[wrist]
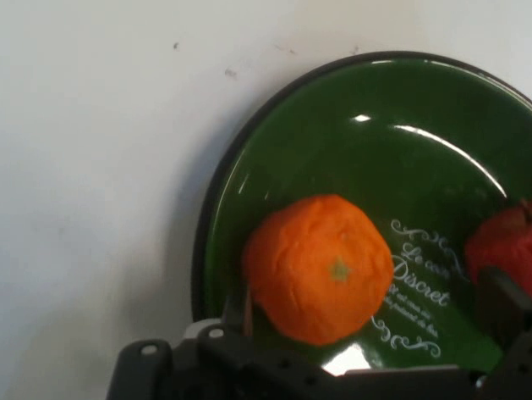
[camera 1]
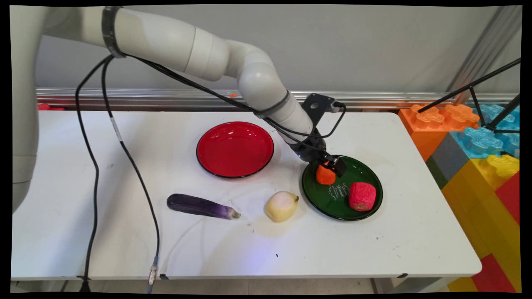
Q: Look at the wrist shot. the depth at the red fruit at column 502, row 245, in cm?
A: 24
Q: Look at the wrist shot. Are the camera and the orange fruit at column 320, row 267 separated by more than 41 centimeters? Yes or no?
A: No
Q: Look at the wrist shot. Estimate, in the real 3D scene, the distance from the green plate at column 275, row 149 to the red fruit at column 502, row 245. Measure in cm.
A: 11
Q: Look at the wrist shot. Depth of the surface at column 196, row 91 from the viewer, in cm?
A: 26
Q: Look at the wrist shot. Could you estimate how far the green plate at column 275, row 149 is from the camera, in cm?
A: 25
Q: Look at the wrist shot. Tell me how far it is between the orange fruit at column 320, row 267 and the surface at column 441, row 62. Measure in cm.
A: 13
